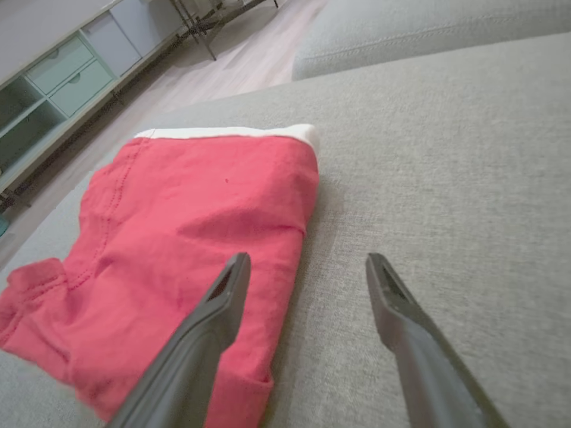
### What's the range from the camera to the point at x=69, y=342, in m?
0.128 meters.

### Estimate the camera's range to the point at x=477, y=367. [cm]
Somewhere near 9.7 centimeters.

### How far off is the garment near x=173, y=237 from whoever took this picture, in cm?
Roughly 14.9 centimeters from the viewpoint.

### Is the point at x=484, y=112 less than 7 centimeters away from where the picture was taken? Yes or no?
No.

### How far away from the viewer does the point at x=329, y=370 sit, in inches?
4.7 inches.

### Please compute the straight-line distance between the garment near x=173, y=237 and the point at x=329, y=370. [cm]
Roughly 9.7 centimeters in a straight line.

